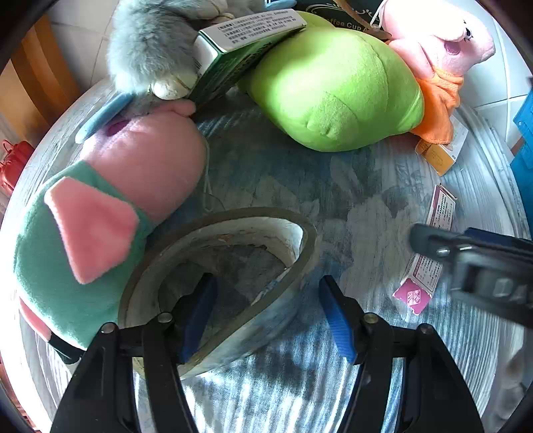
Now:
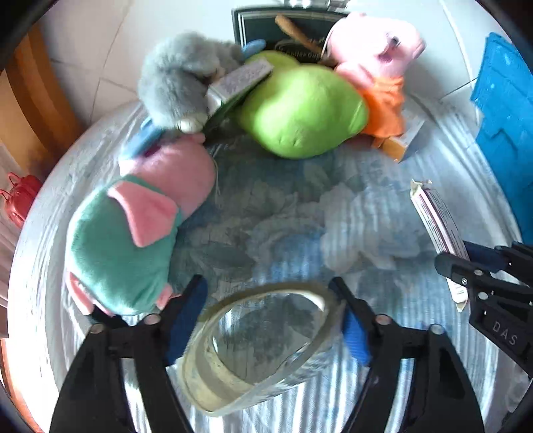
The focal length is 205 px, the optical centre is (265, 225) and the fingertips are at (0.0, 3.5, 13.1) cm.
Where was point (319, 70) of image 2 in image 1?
[372, 38]
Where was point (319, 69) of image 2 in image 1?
[370, 37]
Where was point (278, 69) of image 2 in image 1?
[311, 28]
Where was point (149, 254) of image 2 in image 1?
[99, 288]
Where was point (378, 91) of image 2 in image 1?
[435, 85]
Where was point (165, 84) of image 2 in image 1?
[133, 28]
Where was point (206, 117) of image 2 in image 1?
[195, 77]
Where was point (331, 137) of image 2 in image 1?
[375, 130]
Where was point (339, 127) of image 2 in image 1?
[389, 118]
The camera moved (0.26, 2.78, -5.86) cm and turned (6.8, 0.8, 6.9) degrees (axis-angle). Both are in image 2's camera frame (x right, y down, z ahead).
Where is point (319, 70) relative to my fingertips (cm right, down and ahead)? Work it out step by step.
Same point in image 1: (372, 38)
Lens distortion: too large to triangulate
Estimated depth ≈ 15.5 cm
Right of the camera ≈ 5.4 cm
Down from the camera ≈ -15.4 cm
From the fingertips = (right, down, depth) − fingertips = (5.4, -15.4, 15.5) − (0.0, 3.5, 13.1) = (5.4, -18.9, 2.4) cm
Between the fingers? no
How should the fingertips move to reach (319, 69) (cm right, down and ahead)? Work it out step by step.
Same point in image 1: (370, 37)
Lens distortion: too large to triangulate
Estimated depth ≈ 15.6 cm
Right of the camera ≈ 5.4 cm
Down from the camera ≈ -15.6 cm
From the fingertips = (right, down, depth) − fingertips = (5.4, -15.6, 15.6) − (0.0, 3.5, 13.1) = (5.4, -19.1, 2.5) cm
Between the fingers? no
